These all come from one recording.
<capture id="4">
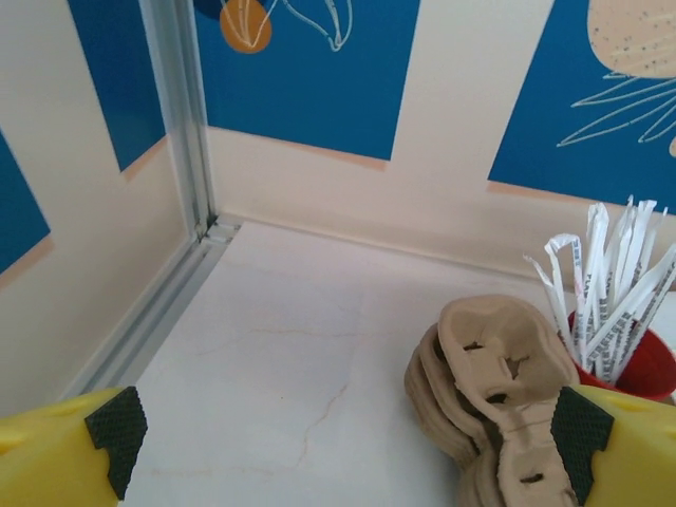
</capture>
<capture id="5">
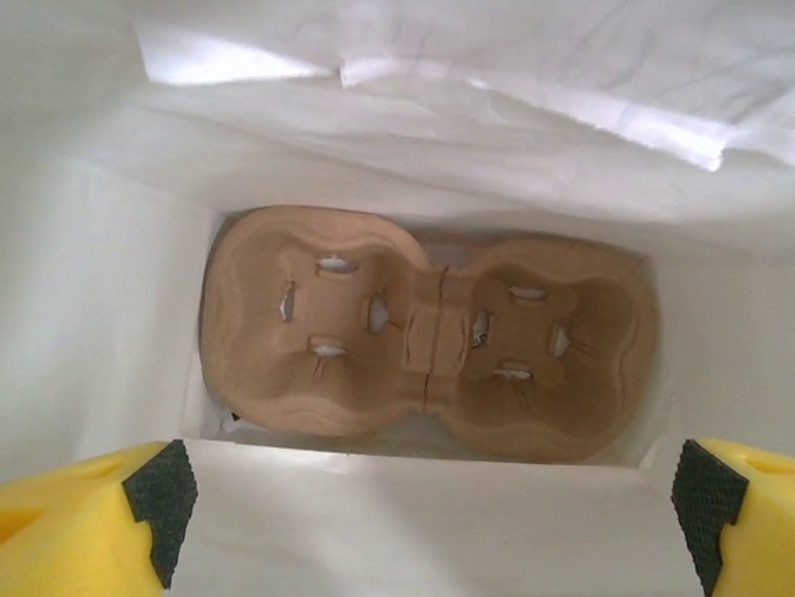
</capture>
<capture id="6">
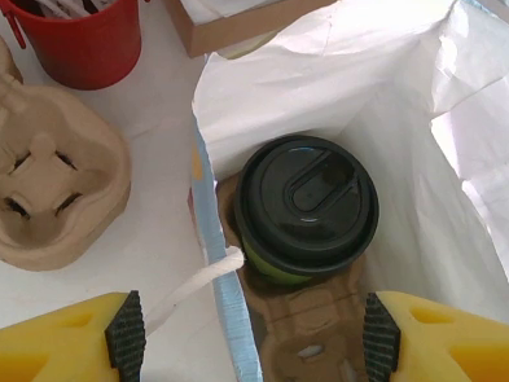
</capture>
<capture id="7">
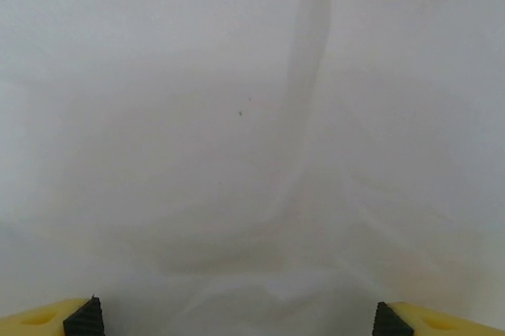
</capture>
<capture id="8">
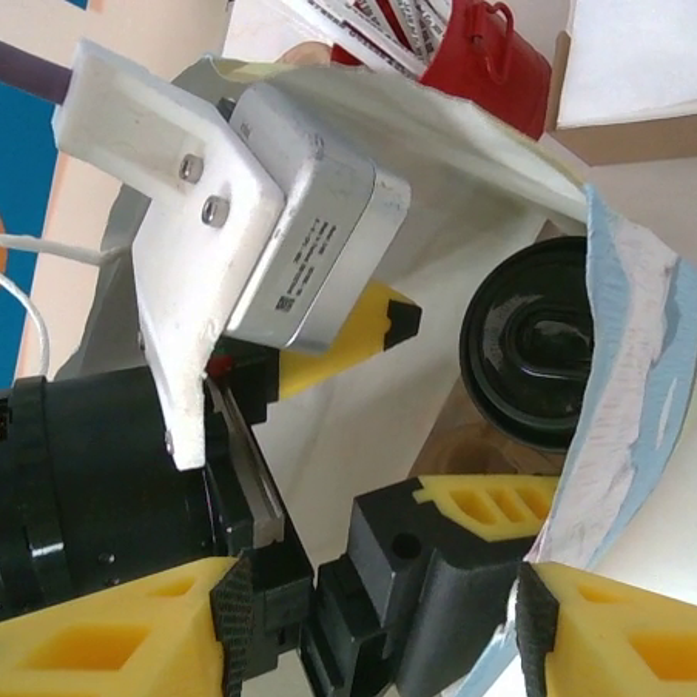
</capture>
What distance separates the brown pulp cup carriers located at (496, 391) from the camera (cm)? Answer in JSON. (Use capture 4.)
{"result_cm": 35}
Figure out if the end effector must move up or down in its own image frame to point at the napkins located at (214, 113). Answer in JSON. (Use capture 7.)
{"result": "up"}
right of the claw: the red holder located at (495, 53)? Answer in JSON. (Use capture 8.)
{"result": true}
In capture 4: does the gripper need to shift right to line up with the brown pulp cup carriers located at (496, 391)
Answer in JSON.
{"result": true}
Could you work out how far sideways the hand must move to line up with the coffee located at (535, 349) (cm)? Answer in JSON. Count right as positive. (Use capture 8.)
{"right_cm": 6}
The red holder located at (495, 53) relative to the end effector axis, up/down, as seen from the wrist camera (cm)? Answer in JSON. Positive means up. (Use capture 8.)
{"up_cm": 8}
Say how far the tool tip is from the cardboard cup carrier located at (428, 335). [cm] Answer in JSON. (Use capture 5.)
{"result_cm": 17}
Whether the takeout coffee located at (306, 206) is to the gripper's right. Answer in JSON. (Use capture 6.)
{"result": true}
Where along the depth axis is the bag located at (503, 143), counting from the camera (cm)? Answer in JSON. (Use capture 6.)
{"result_cm": 21}
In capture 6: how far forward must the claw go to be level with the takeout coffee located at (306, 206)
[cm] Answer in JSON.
{"result_cm": 19}
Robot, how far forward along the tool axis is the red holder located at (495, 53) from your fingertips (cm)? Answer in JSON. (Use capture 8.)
{"result_cm": 32}
